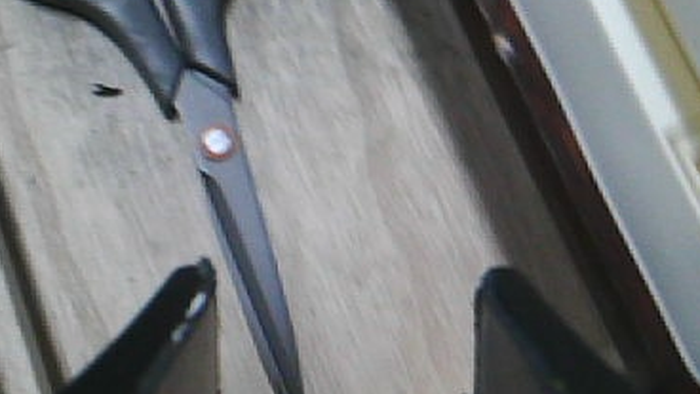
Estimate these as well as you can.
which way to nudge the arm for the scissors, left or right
left
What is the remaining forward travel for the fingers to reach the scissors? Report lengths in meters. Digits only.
0.165
